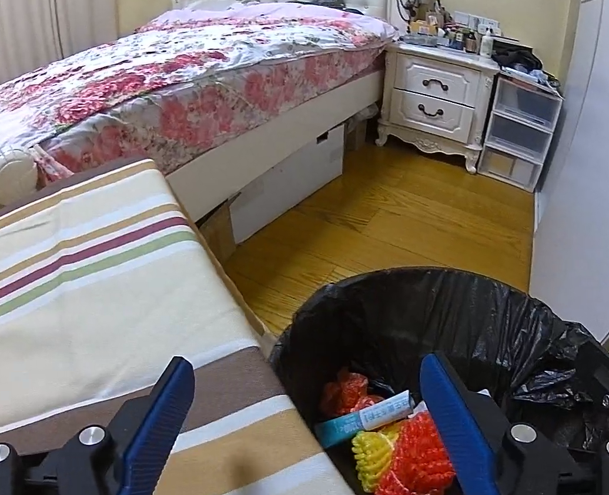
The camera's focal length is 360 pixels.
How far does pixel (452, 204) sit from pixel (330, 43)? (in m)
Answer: 0.805 m
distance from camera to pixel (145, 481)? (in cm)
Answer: 6.4 cm or so.
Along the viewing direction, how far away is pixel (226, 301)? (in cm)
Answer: 19.1 cm from the camera.
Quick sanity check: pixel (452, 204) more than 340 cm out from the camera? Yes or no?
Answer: no
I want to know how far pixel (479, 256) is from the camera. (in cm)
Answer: Its depth is about 117.2 cm.
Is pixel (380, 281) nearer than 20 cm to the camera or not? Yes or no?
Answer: no
